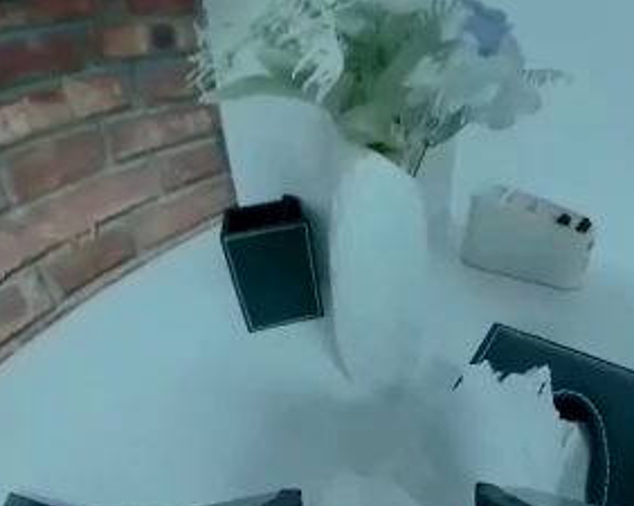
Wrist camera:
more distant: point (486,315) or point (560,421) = point (486,315)
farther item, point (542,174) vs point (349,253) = point (542,174)
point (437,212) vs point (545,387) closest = point (545,387)
